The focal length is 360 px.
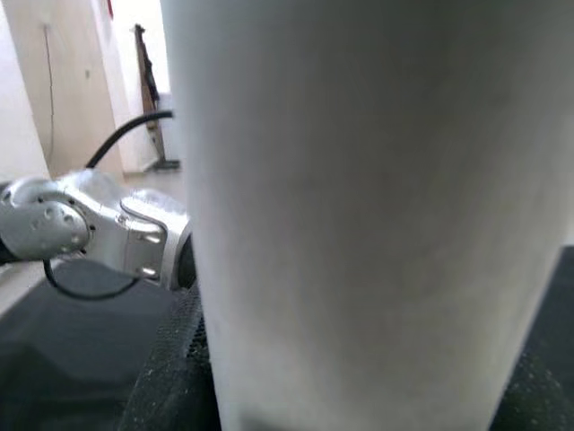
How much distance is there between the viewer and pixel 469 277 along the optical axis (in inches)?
2.02

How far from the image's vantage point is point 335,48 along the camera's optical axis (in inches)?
1.61

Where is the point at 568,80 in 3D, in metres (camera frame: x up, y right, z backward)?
(0.015, 0.033, -0.043)

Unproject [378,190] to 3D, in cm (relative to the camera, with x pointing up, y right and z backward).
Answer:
(0.3, 1.2, -4.6)

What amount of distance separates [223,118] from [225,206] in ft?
0.04

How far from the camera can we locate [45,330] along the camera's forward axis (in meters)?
0.32

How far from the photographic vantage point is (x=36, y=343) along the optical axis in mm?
309

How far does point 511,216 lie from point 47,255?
28.2cm

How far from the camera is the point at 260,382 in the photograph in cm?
6.2

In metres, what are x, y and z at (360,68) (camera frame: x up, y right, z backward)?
(0.016, 0.008, -0.041)

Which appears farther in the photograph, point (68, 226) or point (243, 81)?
point (68, 226)

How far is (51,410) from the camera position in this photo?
0.25 metres

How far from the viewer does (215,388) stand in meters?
0.07

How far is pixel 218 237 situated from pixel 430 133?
0.03m

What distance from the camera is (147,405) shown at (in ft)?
0.19

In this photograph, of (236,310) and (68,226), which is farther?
(68,226)

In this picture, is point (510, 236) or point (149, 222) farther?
point (149, 222)

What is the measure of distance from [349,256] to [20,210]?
0.26m

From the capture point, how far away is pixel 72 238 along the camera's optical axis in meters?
0.24

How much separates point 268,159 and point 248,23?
16 millimetres

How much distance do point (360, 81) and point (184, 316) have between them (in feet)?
0.18
